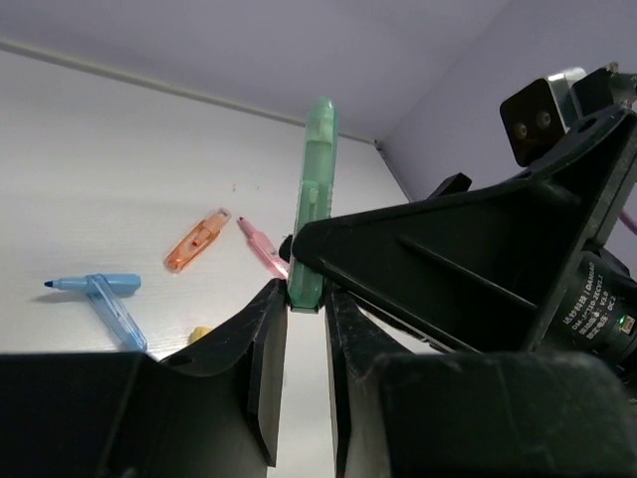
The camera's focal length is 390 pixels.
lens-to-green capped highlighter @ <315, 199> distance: 13 cm
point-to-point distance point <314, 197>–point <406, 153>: 88 cm
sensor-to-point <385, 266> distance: 13 cm
